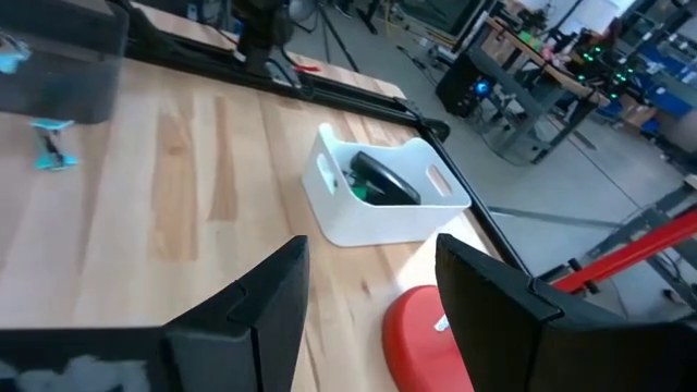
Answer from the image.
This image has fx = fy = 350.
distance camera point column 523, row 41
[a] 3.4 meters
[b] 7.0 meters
a
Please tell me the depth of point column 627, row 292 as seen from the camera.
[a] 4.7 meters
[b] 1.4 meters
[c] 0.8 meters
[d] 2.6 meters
d
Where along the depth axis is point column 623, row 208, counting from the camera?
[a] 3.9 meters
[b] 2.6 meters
a
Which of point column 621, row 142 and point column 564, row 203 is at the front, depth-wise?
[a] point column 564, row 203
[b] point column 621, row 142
a
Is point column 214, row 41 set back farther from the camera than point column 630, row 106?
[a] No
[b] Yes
a
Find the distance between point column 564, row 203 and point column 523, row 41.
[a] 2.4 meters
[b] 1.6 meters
b
